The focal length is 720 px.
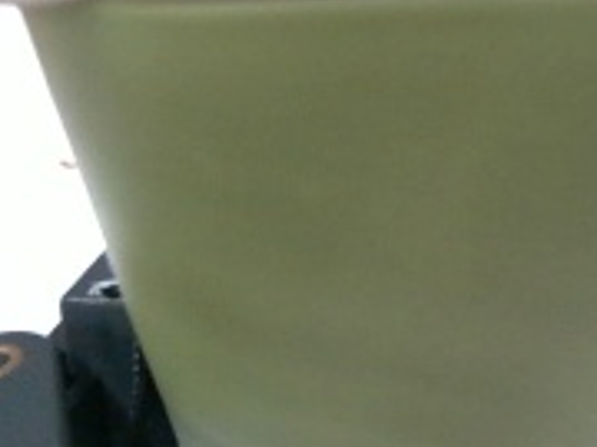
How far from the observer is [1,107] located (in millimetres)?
277

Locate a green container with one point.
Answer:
(532, 256)

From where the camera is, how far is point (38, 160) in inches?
9.71

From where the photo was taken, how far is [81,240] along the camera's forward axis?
21.2cm

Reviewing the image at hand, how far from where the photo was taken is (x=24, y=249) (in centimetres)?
21.2

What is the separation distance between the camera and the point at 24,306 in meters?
0.195

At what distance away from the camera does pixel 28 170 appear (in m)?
0.243

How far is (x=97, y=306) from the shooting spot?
0.261 feet
